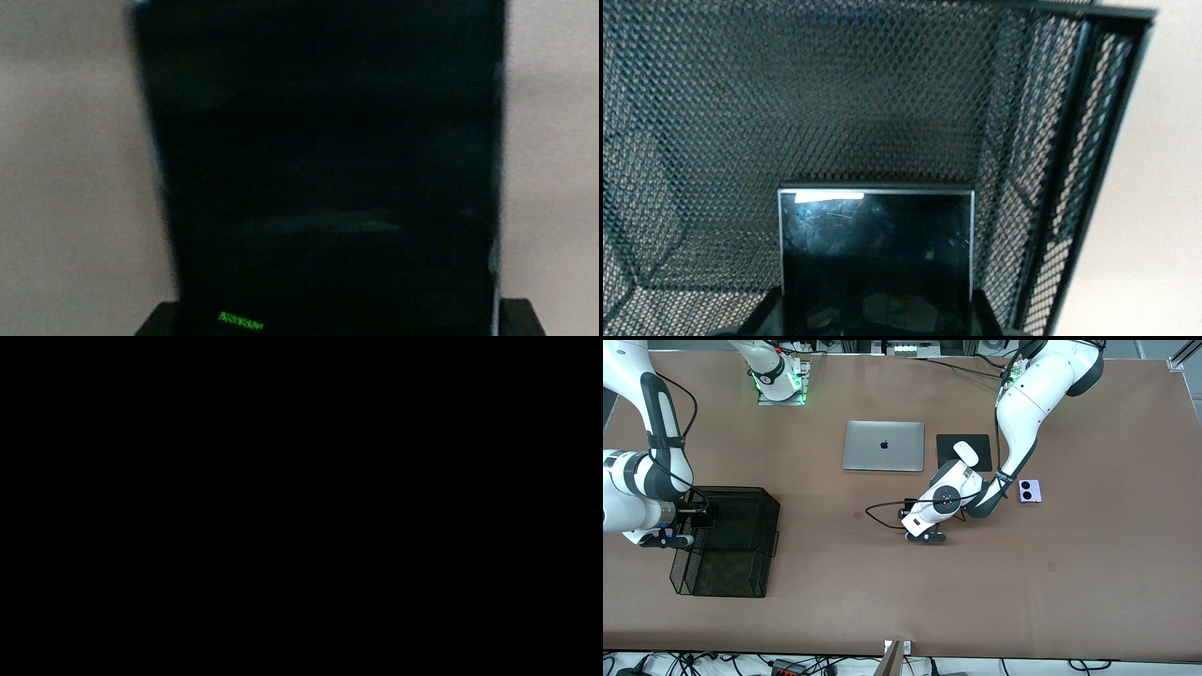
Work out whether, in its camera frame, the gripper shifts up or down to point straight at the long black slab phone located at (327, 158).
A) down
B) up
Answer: B
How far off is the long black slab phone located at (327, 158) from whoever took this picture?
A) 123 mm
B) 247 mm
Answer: A
